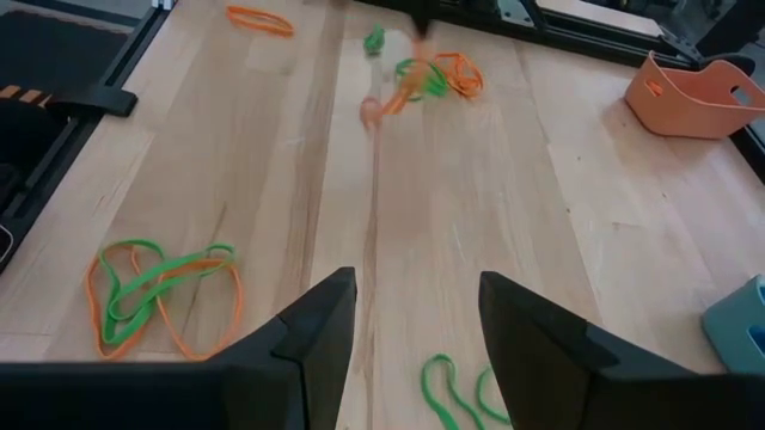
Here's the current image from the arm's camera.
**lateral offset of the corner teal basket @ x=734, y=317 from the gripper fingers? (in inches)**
I'd say 10.3 in right.

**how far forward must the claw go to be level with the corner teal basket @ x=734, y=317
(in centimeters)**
Still 15.7 cm.

